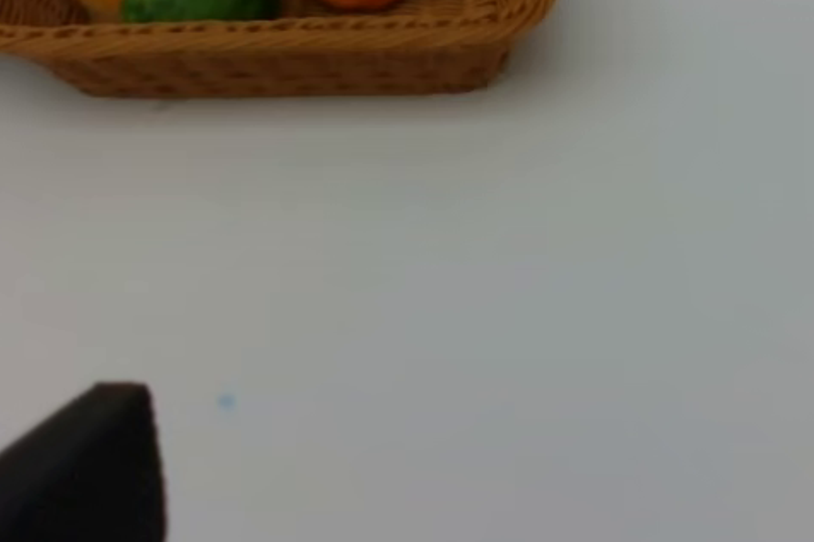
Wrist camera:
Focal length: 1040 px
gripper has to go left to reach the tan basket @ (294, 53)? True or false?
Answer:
True
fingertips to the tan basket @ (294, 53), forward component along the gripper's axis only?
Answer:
Still 0.39m.
